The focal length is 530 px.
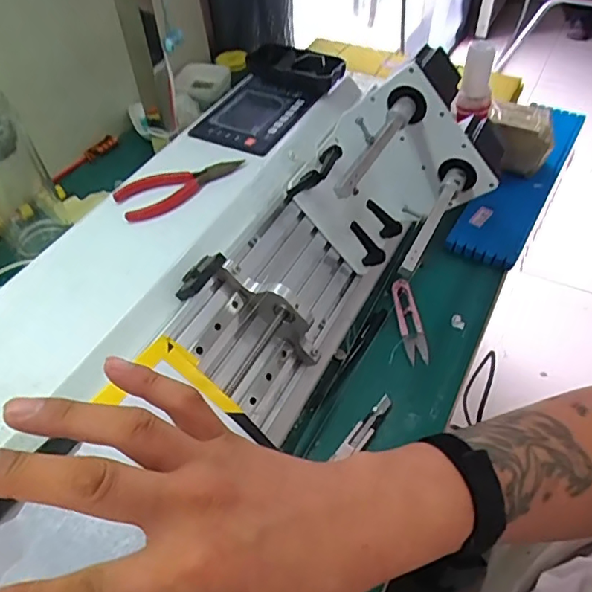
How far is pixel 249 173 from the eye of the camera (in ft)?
1.617

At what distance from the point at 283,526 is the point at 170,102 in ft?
1.671

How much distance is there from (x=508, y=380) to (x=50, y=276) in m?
1.255

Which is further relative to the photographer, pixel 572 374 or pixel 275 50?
pixel 572 374

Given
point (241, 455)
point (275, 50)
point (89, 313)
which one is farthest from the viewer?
point (275, 50)

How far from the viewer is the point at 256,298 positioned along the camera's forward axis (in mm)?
428

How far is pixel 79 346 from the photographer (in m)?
0.390

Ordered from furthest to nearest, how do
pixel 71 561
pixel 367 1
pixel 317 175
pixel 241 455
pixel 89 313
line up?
pixel 367 1, pixel 317 175, pixel 89 313, pixel 71 561, pixel 241 455

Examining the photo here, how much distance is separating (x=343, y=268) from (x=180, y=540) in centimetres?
33.5

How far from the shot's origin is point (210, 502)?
0.242 meters

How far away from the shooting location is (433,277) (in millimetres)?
565

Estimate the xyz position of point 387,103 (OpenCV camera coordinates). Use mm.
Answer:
(83, -175, 478)

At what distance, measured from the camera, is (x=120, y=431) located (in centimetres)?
24.2

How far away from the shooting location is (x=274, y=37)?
0.959 m

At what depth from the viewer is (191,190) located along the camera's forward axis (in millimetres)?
486

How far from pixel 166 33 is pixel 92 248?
273 millimetres

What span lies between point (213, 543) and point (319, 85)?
1.514 feet

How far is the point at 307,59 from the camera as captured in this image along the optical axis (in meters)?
0.569

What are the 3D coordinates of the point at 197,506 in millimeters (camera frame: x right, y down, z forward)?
(-45, 95, 239)

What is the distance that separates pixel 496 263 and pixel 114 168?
0.552m

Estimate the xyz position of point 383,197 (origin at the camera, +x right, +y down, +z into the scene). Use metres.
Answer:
(0.089, -0.101, 0.539)

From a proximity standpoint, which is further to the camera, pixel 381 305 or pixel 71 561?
pixel 381 305

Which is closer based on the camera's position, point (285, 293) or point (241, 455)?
point (241, 455)
